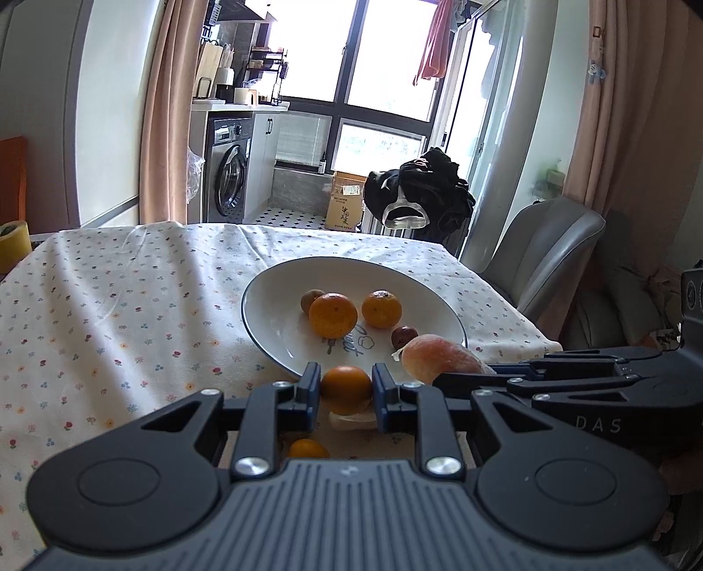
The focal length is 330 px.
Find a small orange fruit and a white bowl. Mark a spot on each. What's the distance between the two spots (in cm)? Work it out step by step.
Small orange fruit: at (333, 316), depth ~ 29.2 cm
White bowl: at (277, 324), depth ~ 29.9 cm
Difference in the image plane ~ 5.3 cm
Depth difference = 29.9 - 29.2 = 0.7 cm
Distance = sqrt(difference in the image plane**2 + depth difference**2) = sqrt(5.3**2 + 0.7**2) = 5.3 cm
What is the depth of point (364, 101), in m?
2.453
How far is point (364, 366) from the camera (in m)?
0.286
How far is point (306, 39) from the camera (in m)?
2.220
